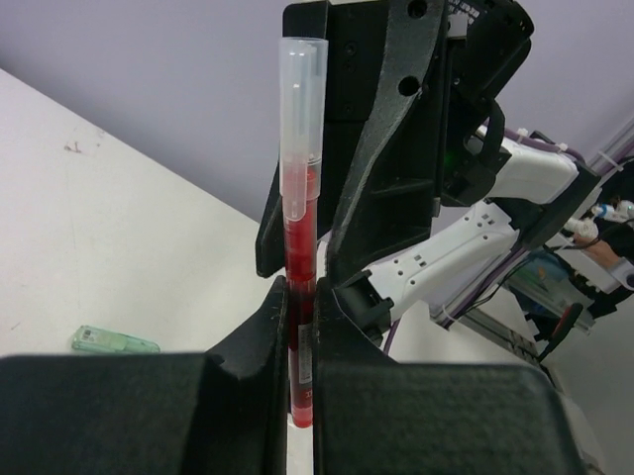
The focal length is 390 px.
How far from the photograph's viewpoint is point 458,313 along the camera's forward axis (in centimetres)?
79.3

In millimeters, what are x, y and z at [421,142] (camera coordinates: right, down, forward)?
(41, -41, 162)

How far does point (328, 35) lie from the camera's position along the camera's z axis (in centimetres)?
16.9

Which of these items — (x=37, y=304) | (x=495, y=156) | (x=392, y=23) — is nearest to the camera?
(x=392, y=23)

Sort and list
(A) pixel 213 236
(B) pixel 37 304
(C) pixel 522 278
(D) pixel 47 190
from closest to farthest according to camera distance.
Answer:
(B) pixel 37 304
(D) pixel 47 190
(A) pixel 213 236
(C) pixel 522 278

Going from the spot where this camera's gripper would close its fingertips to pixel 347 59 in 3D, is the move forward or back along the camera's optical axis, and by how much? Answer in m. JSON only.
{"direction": "forward", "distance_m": 0.021}

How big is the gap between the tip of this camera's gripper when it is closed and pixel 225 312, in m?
0.410

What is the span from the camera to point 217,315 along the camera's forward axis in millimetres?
519

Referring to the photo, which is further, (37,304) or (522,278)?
(522,278)

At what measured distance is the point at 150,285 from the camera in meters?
0.497

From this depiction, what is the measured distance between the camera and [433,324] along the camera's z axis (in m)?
0.794

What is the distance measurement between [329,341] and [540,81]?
67.2 centimetres

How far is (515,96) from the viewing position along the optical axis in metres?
0.616

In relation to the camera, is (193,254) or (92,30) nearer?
(193,254)

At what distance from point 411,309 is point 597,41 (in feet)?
1.774

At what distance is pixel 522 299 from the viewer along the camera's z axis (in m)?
1.285

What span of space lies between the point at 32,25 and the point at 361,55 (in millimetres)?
790

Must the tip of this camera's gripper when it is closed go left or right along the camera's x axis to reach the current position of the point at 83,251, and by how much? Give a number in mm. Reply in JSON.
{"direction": "left", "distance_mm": 293}

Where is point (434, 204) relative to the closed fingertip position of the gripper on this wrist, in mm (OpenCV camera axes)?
(57, -40, 21)

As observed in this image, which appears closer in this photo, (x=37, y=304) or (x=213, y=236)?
(x=37, y=304)

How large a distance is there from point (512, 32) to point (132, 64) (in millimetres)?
673

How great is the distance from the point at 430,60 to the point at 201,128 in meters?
0.647

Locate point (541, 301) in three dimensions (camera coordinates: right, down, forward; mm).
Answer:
(726, 203, 1274)

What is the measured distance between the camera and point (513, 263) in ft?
2.358

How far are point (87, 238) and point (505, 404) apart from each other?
0.567 metres

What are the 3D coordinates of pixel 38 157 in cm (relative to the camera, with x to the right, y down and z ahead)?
(-41.6, -12.1, 55.7)

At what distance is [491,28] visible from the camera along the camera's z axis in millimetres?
215
